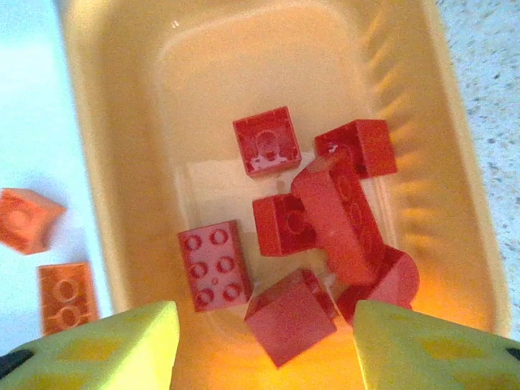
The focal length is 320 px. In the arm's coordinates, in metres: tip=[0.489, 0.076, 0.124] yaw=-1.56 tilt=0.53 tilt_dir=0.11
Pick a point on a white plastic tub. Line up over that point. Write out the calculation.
White plastic tub: pixel (32, 98)
Going straight down, the gripper lands at: (275, 265)
Offset right in the image ~ -0.161 m
Offset up in the image ~ 0.112 m
Image right, in the arm's axes = (cos(yaw), sin(yaw)) = (cos(-1.56), sin(-1.56)) = (0.011, -1.000)
Image up, in the arm's axes = (-sin(yaw), cos(yaw)) = (1.000, 0.011)
Move = offset right * image right + offset up * image up = -0.161 * (0.011, -1.000) + 0.112 * (1.000, 0.011) = (0.110, 0.162) m
New position = tip + move = (0.489, 0.076) + (0.110, 0.162) = (0.599, 0.238) m
Distance to move = sqrt(0.110**2 + 0.162**2) = 0.196 m
Already lined up (within 0.02 m)? 0.196 >= 0.02, so no
